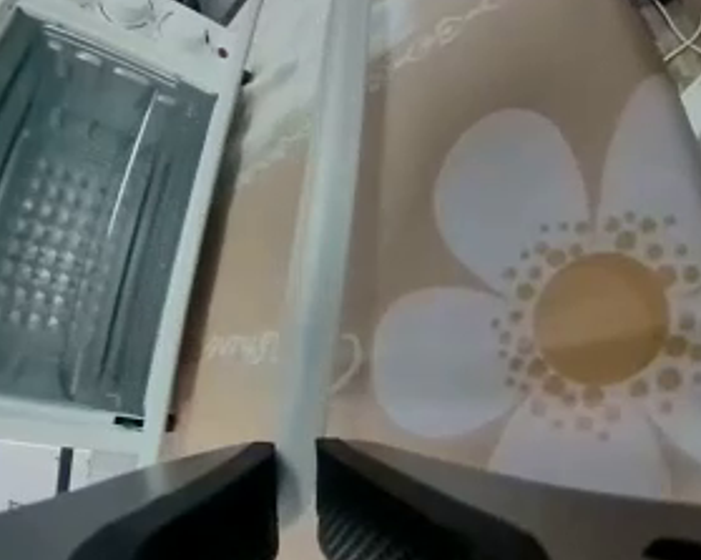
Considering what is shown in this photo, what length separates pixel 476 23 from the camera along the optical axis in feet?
0.54

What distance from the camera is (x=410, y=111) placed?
0.19 m

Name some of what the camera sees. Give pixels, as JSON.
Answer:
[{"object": "pale handle bar", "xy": [325, 207]}, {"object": "flower mat", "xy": [591, 320]}]

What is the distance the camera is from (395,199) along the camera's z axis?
0.18 metres

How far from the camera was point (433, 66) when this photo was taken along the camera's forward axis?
181 mm

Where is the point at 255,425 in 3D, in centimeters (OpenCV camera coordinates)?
(-5.6, 9.1, 22.2)

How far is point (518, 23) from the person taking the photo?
0.15 metres

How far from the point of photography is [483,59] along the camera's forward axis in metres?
0.16

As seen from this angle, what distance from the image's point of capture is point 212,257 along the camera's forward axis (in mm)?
311

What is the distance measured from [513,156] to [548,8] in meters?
0.07

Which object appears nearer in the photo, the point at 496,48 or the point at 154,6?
the point at 496,48

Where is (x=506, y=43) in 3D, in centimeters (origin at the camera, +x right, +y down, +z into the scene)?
(7.5, -10.5, 15.2)

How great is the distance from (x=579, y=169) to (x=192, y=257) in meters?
0.27

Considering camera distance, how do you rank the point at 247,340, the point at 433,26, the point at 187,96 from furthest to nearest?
the point at 187,96 > the point at 247,340 > the point at 433,26

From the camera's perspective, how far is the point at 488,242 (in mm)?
145

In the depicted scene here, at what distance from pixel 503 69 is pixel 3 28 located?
36.3 cm

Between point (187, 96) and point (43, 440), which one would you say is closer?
point (43, 440)

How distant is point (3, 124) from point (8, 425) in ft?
0.89
